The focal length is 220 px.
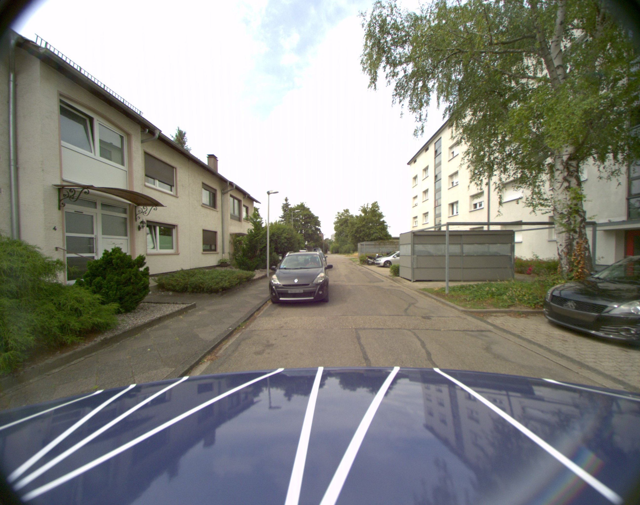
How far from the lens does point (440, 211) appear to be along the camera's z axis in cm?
2552

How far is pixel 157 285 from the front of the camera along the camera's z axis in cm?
690

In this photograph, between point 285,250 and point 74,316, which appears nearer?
point 74,316

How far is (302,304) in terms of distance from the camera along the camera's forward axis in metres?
5.96

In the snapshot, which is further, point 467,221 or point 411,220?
point 411,220

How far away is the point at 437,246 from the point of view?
391 inches

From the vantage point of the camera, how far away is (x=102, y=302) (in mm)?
4017

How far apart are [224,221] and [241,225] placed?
2300 mm

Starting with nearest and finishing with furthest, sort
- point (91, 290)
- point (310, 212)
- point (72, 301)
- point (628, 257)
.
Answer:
point (72, 301) < point (91, 290) < point (628, 257) < point (310, 212)

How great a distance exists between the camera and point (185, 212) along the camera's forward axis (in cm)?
1155

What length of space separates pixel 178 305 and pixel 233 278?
2077mm

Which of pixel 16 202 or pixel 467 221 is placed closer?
pixel 16 202

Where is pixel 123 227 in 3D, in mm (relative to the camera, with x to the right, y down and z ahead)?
(-6573, -924, 7453)

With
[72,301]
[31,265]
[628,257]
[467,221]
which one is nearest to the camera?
[31,265]

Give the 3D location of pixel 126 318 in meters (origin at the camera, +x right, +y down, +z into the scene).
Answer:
(-3.77, 1.23, 4.35)

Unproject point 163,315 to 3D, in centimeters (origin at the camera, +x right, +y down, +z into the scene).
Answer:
(-362, 138, 514)

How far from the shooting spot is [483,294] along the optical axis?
6645 mm

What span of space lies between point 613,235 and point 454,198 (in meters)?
12.6

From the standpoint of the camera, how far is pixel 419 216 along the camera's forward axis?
29626mm

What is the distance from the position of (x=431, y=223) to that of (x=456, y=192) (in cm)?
558

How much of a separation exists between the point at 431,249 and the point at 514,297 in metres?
4.10

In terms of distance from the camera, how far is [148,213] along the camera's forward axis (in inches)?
361

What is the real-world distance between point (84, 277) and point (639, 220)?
729 inches
